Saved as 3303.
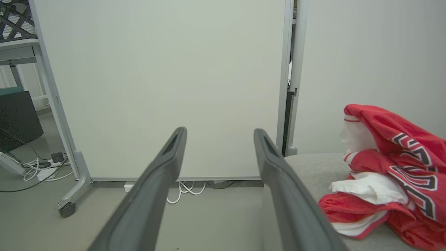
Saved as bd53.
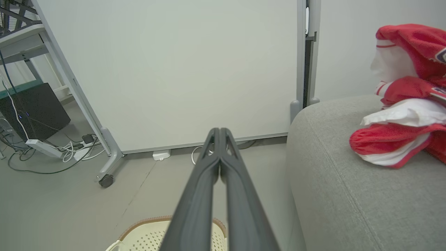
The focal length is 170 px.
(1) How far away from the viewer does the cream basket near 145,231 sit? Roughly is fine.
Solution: 47cm
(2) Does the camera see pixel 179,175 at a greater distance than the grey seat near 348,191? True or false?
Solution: true
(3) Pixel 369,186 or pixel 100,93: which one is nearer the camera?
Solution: pixel 369,186
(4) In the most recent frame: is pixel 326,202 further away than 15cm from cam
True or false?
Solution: true
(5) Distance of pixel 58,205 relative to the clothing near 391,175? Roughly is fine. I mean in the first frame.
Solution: 110cm
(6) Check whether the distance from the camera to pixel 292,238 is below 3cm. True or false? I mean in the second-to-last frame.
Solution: false
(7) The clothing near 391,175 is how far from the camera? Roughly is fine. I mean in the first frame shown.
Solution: 24cm
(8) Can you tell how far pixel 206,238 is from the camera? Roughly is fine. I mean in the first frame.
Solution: 63cm
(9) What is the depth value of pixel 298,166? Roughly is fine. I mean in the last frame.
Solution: 41cm
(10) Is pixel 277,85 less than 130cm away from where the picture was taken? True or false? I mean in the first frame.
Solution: true
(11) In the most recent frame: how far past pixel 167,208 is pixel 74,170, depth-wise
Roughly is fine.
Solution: 35cm
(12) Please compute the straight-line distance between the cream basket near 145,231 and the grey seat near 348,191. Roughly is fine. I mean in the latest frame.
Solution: 50cm
